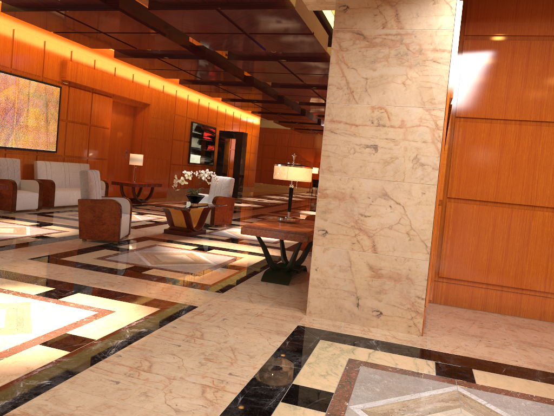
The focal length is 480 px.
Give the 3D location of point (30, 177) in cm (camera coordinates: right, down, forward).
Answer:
(-514, -24, 997)

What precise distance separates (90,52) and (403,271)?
33.1 feet

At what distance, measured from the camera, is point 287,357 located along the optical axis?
3.11 m

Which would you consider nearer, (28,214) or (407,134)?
(407,134)

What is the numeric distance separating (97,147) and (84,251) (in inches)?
262

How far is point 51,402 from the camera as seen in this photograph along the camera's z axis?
2.30 meters

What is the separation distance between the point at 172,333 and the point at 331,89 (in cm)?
227

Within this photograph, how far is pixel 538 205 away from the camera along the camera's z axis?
4.54 m

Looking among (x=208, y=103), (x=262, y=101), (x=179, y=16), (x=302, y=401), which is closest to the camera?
(x=302, y=401)

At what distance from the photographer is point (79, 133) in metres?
11.3

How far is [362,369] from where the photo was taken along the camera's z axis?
303cm

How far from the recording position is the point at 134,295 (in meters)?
4.20

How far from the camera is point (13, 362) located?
8.81ft

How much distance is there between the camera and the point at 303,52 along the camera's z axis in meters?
8.36

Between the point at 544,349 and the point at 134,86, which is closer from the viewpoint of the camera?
the point at 544,349

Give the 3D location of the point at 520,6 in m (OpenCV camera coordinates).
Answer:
(2.32, -1.74, 4.56)

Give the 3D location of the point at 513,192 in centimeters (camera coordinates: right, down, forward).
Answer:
(227, 4, 460)

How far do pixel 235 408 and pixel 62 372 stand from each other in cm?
100

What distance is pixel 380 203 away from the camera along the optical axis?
3871 millimetres

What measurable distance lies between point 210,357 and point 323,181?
5.59ft

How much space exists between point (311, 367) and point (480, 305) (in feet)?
8.17

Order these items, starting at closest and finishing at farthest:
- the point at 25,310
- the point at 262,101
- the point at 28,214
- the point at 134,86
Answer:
the point at 25,310 → the point at 28,214 → the point at 134,86 → the point at 262,101

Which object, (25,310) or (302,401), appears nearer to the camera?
(302,401)
